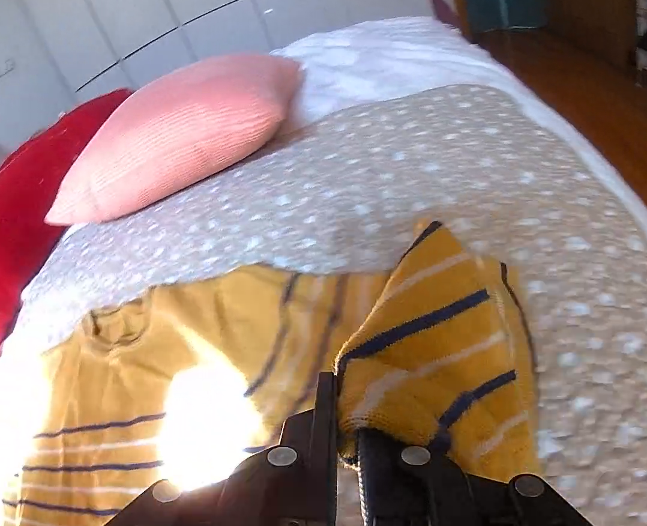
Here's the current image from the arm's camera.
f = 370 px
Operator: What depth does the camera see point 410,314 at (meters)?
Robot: 0.127 meters.
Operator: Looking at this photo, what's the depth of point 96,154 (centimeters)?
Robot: 47.0 centimeters.
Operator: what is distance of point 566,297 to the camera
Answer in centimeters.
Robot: 22.5 centimeters.
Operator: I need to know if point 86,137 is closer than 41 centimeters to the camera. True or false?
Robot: False.
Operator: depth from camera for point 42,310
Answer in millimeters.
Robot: 482 millimeters.
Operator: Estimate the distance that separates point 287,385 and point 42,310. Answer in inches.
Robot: 19.8 inches.
